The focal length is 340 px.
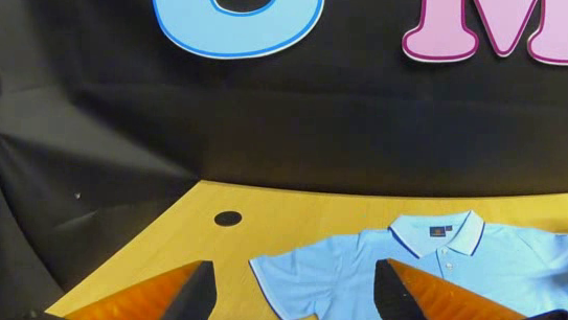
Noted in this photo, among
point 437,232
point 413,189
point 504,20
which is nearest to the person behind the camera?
point 504,20

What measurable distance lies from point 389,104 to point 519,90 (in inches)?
8.76

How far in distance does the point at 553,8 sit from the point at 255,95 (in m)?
0.521

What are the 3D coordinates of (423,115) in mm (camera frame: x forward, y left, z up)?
(500, -223, 76)

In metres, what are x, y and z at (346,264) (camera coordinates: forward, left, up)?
(0.482, -0.093, -0.182)

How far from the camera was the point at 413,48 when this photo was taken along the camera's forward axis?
1.423ft

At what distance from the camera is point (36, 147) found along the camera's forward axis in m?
0.570

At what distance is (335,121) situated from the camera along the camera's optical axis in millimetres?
547

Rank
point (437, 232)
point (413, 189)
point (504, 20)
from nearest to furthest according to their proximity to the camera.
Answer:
1. point (504, 20)
2. point (437, 232)
3. point (413, 189)

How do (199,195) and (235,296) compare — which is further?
(199,195)

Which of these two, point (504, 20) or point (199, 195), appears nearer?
point (504, 20)

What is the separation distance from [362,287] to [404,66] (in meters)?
0.369

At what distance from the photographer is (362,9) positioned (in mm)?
421

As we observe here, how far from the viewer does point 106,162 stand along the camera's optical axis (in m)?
0.664

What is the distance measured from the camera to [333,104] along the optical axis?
1.724 ft

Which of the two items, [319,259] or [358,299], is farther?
[319,259]

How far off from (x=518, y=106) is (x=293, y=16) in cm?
40.0

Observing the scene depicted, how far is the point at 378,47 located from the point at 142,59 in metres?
0.409

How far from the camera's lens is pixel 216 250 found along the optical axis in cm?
52.9

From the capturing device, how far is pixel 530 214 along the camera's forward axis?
500 mm

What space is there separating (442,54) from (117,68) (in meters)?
0.575

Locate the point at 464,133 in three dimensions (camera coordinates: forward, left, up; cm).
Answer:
(49.9, -30.1, 4.2)

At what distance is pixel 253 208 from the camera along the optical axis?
0.643 m
